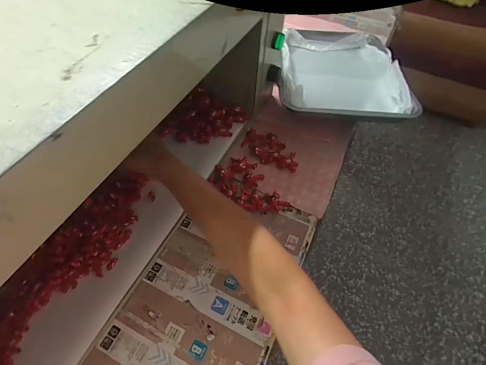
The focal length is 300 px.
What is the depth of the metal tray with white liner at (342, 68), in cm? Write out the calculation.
Edge pixels: (279, 96), (419, 103)
Physical size ≈ 31.5 cm
Apparent size = sqrt((419 - 279)^2 + (103 - 96)^2) = 140 px
Depth = focal length * physical size / apparent size = 300 * 31.5 / 140 = 67.5 cm
